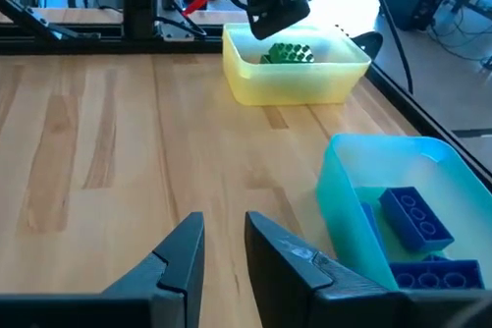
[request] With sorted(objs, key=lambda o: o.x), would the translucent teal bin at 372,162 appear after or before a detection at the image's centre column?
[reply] after
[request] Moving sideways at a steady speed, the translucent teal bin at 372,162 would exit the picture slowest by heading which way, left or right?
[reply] left
